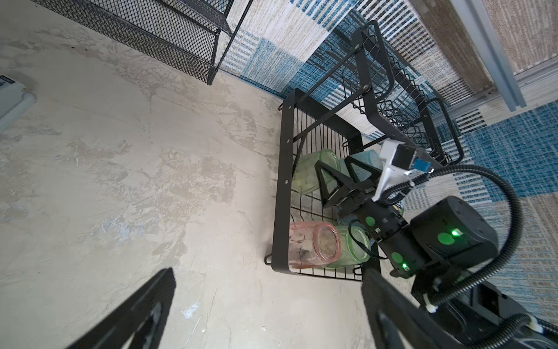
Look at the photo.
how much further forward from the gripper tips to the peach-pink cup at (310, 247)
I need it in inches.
6.8 in
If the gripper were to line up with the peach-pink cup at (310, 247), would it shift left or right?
right
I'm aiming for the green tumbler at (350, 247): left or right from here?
right
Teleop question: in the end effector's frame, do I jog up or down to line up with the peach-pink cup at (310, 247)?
down
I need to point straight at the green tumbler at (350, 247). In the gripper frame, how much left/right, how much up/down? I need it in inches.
right: 6.0 in, down: 7.8 in
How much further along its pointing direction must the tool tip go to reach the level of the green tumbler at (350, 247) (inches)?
7.9 in
